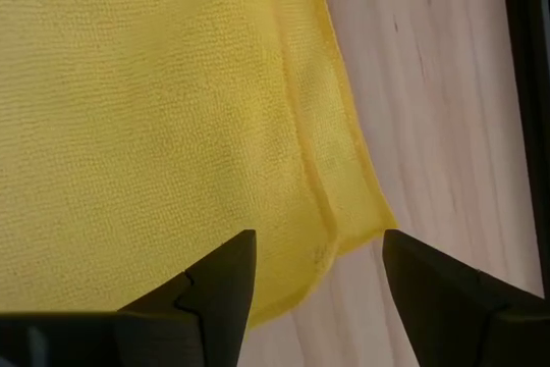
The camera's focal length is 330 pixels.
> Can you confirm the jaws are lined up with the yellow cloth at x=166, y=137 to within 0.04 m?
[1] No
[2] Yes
[1] No
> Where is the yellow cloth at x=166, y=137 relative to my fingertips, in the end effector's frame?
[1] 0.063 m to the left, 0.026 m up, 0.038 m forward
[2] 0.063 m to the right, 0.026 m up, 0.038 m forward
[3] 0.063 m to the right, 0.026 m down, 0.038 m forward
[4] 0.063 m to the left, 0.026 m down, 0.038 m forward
[1] 0.063 m to the left, 0.026 m up, 0.038 m forward
